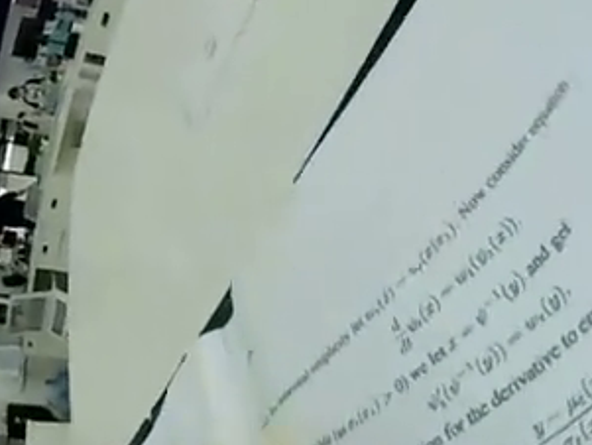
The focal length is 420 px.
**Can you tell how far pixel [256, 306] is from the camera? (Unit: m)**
0.134 m

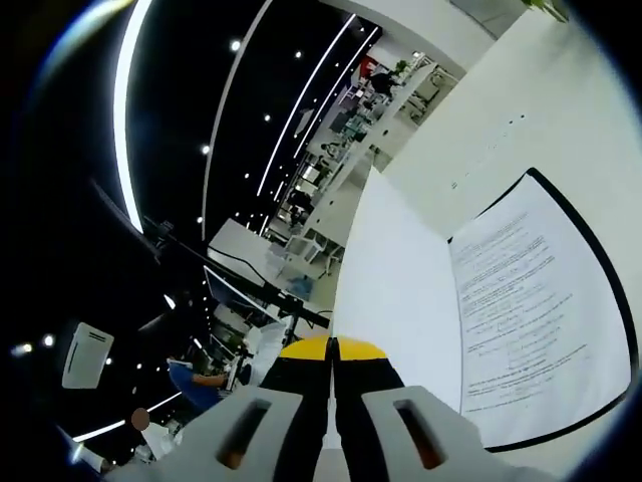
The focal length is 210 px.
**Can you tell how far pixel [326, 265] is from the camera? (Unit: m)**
3.490 m

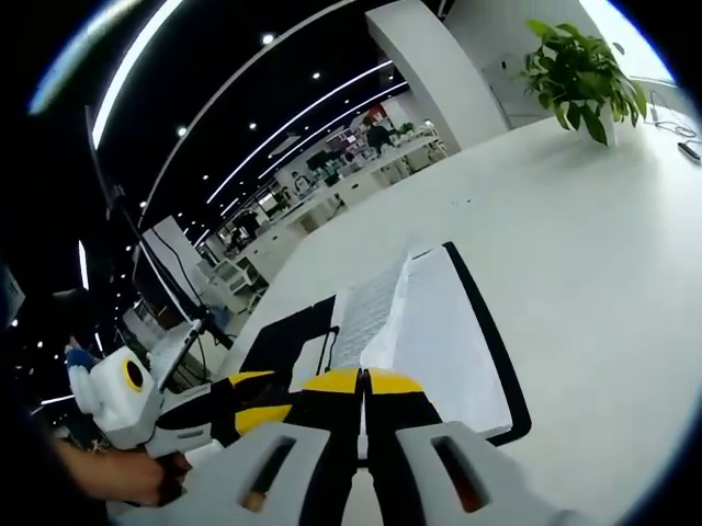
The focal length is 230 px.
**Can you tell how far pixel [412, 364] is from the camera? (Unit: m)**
0.218 m

